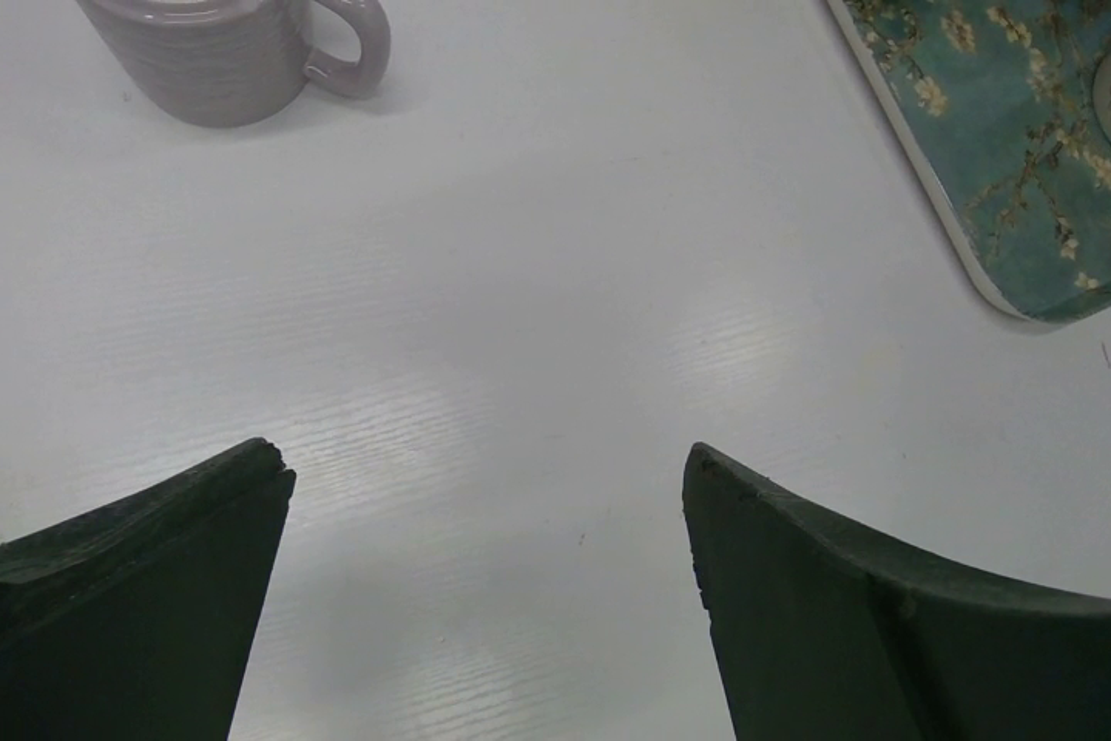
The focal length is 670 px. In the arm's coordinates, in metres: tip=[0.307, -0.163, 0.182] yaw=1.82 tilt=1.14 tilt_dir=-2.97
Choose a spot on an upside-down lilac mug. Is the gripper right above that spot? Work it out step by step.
Upside-down lilac mug: at (233, 53)
Where the gripper would land: (435, 498)
Error right in the picture ≈ -0.094 m
Error up in the picture ≈ 0.178 m
Picture right, in the arm's axes = (cos(yaw), sin(yaw)) = (cos(1.82), sin(1.82)) = (-0.247, 0.969)
Picture up, in the arm's axes = (-sin(yaw), cos(yaw)) = (-0.969, -0.247)
Move = error right · picture right + error up · picture up = -0.094 · (-0.247, 0.969) + 0.178 · (-0.969, -0.247) = (-0.149, -0.135) m
Target = tip + move = (0.307, -0.163) + (-0.149, -0.135) = (0.158, -0.298) m
Length of the move = √((-0.149)² + (-0.135)²) = 0.201 m
Lined up (within 0.02 m)? 0.201 ≥ 0.02, so no
